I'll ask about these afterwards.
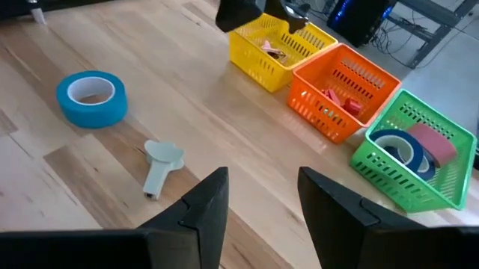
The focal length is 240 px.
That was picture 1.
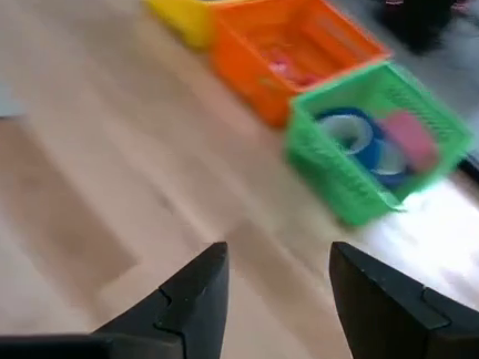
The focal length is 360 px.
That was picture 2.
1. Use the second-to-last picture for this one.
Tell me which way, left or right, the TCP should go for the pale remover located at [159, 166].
left
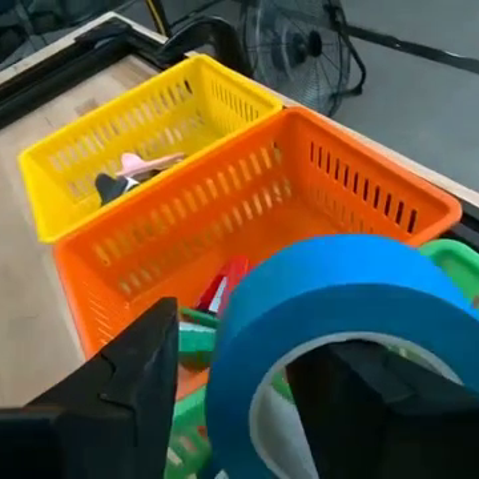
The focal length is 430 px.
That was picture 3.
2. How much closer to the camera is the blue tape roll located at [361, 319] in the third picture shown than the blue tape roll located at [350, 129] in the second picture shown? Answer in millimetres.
224
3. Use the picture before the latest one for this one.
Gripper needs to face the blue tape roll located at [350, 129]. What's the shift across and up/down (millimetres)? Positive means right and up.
+71, +0
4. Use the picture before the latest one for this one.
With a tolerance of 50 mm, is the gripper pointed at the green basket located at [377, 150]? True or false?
False.
